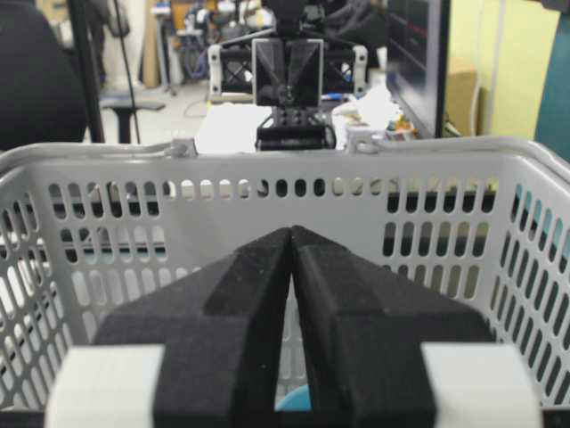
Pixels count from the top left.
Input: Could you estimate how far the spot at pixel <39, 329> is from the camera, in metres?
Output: 0.38 metres
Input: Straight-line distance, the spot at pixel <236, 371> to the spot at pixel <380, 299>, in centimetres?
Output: 3 centimetres
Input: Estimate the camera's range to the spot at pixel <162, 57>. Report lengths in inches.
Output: 163 inches
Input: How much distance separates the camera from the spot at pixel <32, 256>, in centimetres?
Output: 39 centimetres
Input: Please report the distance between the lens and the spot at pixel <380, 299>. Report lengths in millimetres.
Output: 93 millimetres
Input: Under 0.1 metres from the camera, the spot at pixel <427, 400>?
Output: yes
